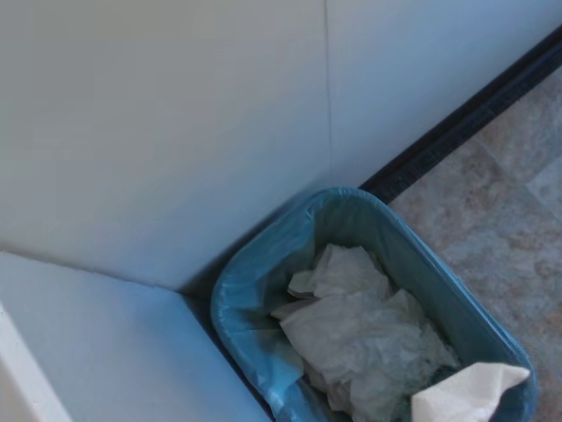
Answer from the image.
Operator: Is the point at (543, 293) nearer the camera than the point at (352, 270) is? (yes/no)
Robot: No.
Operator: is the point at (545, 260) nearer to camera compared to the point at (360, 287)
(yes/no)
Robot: No.
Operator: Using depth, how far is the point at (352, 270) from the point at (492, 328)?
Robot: 20.0 cm.
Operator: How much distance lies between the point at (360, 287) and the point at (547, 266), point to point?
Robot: 38.8 cm.
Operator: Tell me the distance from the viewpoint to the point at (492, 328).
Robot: 64.4 cm.
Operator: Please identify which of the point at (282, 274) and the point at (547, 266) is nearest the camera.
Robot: The point at (282, 274).
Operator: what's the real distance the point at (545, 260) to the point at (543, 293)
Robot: 5.6 cm.
